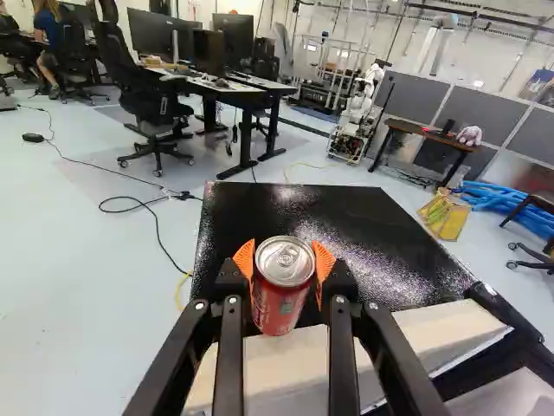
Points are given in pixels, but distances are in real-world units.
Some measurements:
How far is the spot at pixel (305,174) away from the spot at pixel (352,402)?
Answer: 97.7 inches
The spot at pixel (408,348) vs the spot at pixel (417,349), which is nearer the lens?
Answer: The spot at pixel (408,348)
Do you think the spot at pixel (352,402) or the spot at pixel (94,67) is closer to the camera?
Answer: The spot at pixel (352,402)
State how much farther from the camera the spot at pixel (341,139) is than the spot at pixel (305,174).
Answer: 19.6 inches
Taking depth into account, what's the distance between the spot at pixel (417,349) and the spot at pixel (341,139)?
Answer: 121.6 inches
